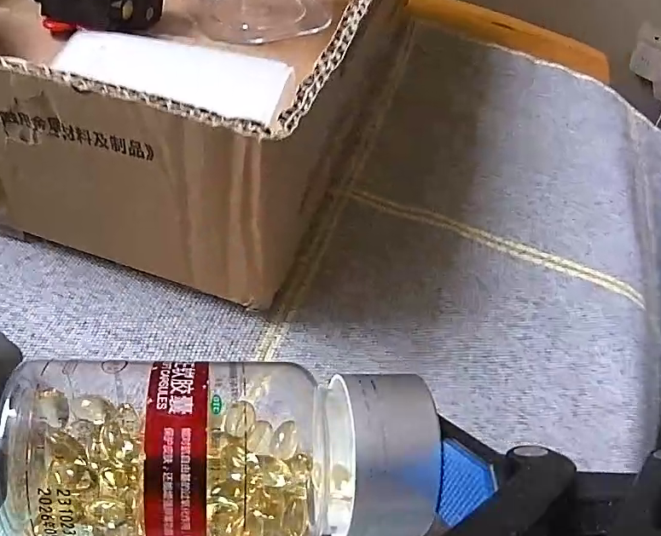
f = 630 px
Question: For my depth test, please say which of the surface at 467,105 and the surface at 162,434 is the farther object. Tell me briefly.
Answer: The surface at 467,105 is farther.

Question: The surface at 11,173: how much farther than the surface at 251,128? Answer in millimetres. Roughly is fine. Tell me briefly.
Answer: By about 35 millimeters.

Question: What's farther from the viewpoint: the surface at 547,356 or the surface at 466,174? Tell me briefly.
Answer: The surface at 466,174 is the more distant one.

